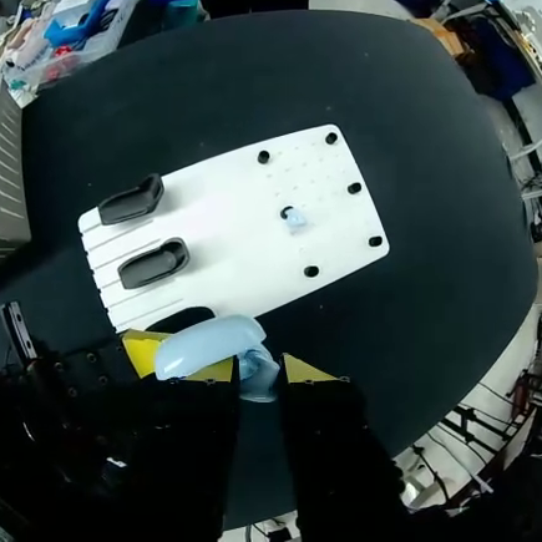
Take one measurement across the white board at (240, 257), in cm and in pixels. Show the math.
Real size ~ 15.8 cm
Opposite edges: (204, 162), (261, 313)
Apparent size = sqrt((261 - 204)**2 + (313 - 162)**2) = 161 px
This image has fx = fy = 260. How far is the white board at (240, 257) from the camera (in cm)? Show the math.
Depth = focal length * real size / apparent size = 260 * 15.8 / 161 = 25.5 cm
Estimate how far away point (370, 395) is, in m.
0.271
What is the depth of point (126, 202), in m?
0.204
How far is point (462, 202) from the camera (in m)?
0.304
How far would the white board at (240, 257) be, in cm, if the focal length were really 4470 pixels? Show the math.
Depth = focal length * real size / apparent size = 4470 * 15.8 / 161 = 438.7 cm
